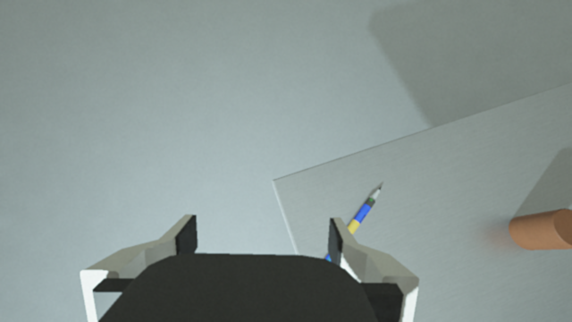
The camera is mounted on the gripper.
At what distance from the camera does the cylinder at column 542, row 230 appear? 25.6 cm
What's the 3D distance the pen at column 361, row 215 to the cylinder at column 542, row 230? 17.9 cm
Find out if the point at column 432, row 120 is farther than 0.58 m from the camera yep
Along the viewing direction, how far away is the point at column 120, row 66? 151.8 cm
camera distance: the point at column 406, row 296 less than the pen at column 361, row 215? yep
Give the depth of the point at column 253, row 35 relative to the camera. 162.2 cm
